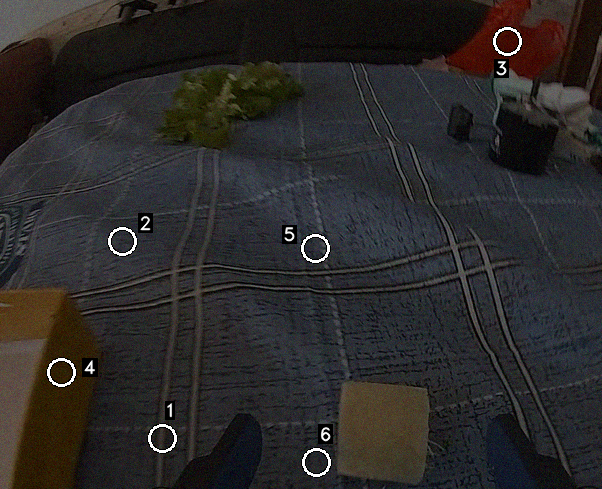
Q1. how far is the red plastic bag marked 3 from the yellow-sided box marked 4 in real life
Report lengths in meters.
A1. 1.146 m

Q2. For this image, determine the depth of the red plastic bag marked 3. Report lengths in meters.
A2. 0.840 m

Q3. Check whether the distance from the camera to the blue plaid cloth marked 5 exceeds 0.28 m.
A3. No

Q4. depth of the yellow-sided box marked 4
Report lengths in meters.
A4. 0.133 m

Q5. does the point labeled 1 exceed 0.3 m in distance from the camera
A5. No

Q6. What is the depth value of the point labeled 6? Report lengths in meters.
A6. 0.128 m

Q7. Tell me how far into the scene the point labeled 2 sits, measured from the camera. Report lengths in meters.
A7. 0.230 m

